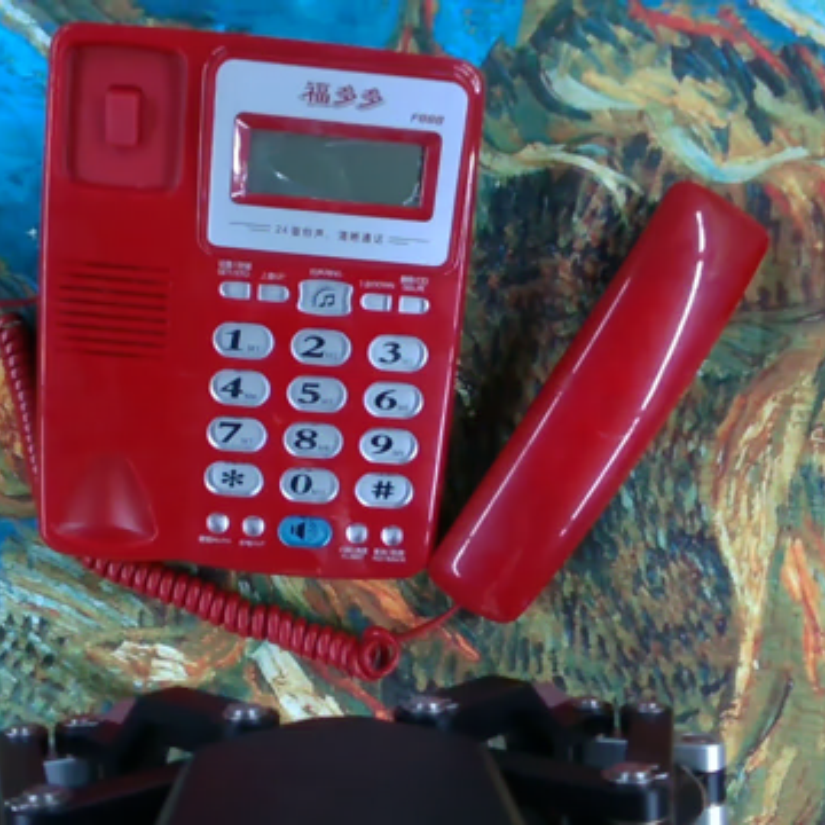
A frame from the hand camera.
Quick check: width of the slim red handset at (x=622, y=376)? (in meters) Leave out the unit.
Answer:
0.045
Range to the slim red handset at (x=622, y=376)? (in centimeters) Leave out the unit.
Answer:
40.8
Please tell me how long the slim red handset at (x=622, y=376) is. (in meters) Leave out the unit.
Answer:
0.191
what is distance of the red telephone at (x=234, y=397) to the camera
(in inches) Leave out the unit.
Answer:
15.8
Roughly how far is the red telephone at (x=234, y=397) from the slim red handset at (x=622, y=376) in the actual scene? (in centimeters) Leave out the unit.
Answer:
15.2
